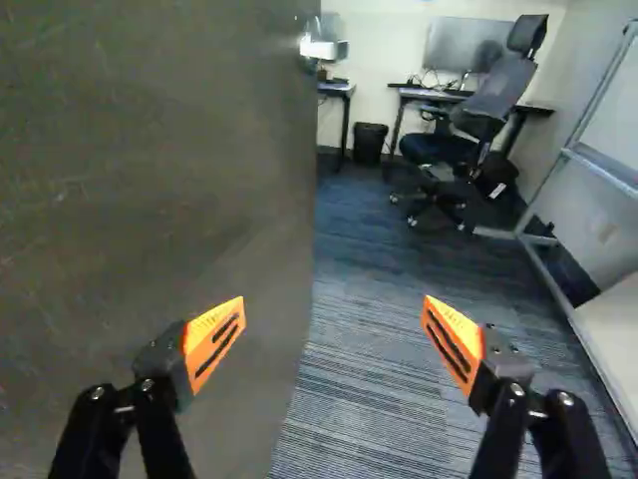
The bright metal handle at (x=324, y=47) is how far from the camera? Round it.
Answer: About 37 cm.
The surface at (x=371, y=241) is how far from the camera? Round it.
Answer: About 164 cm.
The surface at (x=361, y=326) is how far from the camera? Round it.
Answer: About 113 cm.
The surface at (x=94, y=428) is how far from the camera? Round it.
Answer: About 9 cm.
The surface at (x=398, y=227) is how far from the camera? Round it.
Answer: About 181 cm.
